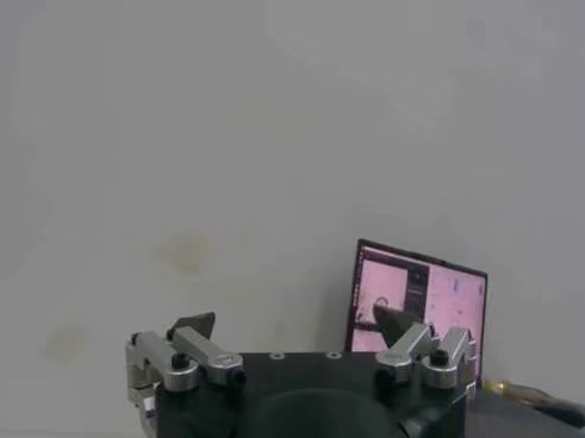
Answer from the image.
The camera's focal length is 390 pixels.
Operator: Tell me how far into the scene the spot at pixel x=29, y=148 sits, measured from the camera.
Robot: 24.8 inches
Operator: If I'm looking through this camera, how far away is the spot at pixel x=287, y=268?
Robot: 31.1 inches
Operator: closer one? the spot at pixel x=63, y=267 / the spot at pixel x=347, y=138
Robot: The spot at pixel x=63, y=267
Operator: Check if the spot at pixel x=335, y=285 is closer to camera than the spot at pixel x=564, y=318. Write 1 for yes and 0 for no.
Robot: 1
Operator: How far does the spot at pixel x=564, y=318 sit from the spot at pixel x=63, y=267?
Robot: 48.9 inches
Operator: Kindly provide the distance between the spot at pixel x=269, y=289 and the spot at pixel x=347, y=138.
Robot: 14.5 inches
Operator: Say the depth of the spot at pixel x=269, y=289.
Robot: 30.4 inches
